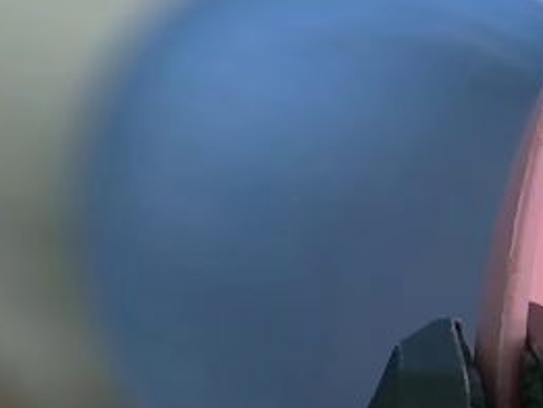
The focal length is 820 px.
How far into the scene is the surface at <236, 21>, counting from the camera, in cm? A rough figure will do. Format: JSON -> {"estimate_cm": 23}
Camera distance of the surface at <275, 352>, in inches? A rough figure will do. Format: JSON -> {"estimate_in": 7}
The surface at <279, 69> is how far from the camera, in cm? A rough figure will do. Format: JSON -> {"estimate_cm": 23}
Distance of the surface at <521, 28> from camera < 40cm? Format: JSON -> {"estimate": true}
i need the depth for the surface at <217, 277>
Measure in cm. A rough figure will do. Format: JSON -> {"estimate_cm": 18}
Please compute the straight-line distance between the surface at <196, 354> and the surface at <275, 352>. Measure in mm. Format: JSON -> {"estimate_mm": 18}
